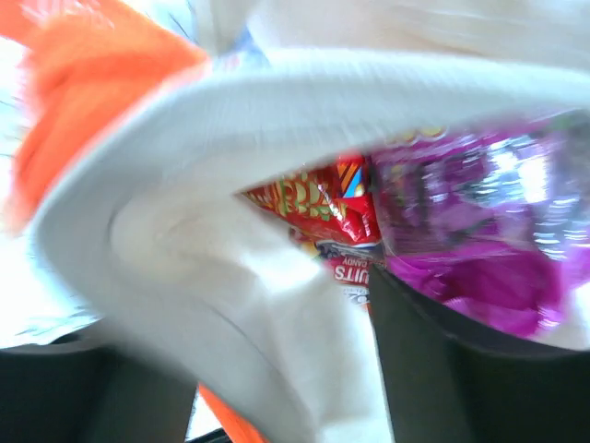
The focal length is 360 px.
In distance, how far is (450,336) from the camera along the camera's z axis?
0.078 meters

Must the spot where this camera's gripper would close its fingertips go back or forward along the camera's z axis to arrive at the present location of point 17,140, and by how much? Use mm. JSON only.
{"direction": "forward", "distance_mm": 58}

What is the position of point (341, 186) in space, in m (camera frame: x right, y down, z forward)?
(0.022, -0.018, 0.172)

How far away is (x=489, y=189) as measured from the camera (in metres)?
0.143

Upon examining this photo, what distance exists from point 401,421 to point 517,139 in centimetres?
11.1

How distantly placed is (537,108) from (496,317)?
95 millimetres

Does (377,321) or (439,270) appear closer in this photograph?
(377,321)

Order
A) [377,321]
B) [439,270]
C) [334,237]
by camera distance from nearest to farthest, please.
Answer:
[377,321]
[439,270]
[334,237]

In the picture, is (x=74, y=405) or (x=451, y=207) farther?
(x=451, y=207)

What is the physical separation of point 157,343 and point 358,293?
234 millimetres

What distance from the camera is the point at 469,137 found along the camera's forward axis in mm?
135

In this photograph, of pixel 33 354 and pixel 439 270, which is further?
pixel 439 270

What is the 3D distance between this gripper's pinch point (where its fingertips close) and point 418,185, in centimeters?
6.5

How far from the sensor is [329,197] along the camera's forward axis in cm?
19.0

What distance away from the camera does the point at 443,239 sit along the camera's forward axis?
165 mm

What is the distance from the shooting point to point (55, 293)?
243mm

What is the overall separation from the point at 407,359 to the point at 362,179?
0.308ft

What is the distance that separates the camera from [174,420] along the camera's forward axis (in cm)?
9.9

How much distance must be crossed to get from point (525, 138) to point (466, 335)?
0.099 meters

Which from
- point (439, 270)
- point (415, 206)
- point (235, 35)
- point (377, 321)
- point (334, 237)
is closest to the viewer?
point (377, 321)

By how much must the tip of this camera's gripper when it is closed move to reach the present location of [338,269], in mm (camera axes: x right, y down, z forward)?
(37, 17, 146)

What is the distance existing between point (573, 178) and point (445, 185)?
2.20 inches

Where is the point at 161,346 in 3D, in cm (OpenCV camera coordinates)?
(-3.3, 3.0, 8.9)

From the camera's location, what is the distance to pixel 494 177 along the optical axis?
0.141 metres

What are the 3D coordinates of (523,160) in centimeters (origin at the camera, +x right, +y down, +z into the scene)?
(8.9, -2.6, 14.0)

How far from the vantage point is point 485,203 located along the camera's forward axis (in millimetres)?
146

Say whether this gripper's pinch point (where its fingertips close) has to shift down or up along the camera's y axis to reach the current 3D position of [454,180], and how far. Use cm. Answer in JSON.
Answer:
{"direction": "up", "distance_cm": 3.7}
